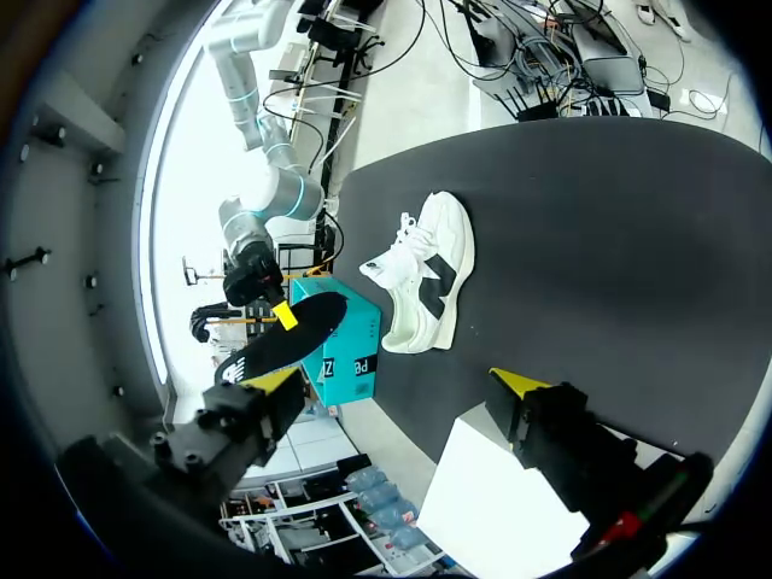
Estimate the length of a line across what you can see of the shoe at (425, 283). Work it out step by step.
Actual size ≈ 25.2 cm
Endpoints: (405, 214), (444, 348)
Size in pixels = √((444 − 405)² + (348 − 214)²) = 140 px
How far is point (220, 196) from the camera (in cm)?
250.8
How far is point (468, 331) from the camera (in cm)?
42.5
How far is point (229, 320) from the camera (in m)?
2.427
